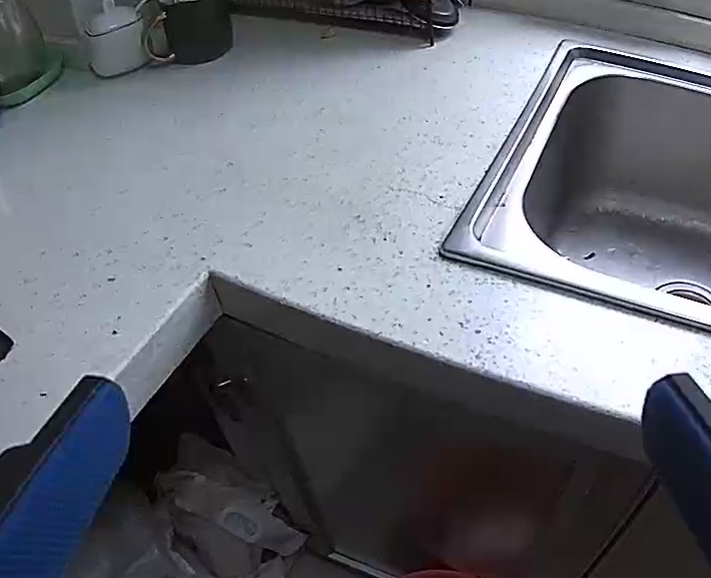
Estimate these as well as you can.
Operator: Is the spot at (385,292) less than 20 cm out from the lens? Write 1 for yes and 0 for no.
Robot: 0
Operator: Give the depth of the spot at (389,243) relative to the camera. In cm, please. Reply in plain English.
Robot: The spot at (389,243) is at a depth of 46.9 cm.
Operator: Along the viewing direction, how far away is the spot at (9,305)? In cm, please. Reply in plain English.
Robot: In this image, the depth of the spot at (9,305) is roughly 45.2 cm.
